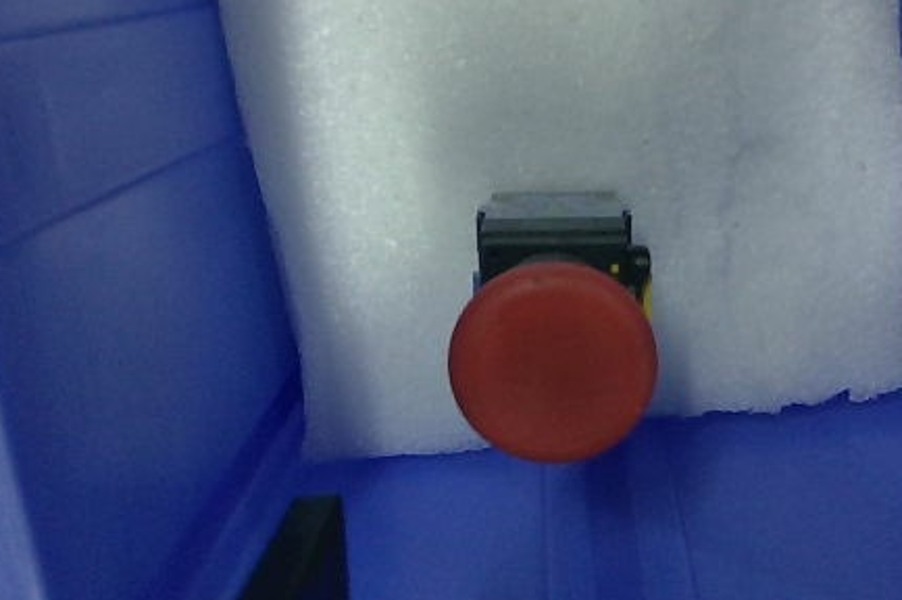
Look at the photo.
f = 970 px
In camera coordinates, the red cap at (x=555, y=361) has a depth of 6.8 inches.
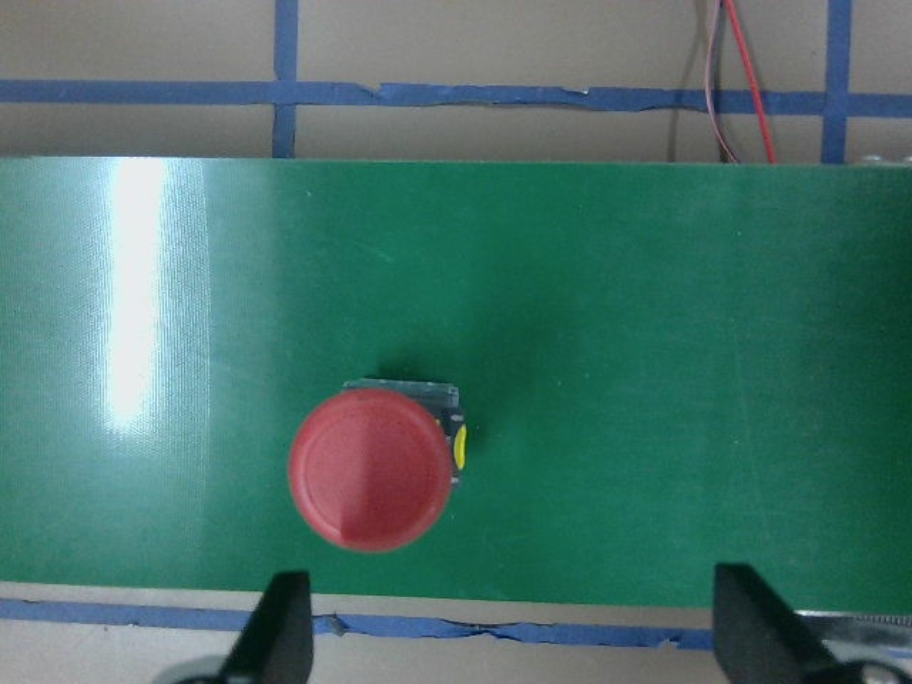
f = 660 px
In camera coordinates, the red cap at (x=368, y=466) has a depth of 6.1 inches.
